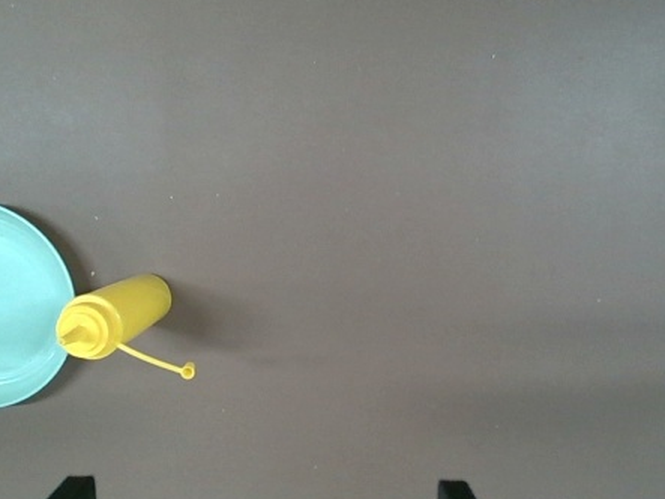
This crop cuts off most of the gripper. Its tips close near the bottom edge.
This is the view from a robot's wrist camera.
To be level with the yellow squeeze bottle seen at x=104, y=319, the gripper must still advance 237 mm.
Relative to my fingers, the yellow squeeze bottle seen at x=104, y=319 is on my left.
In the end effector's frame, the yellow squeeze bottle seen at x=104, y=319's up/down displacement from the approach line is 6 mm up.
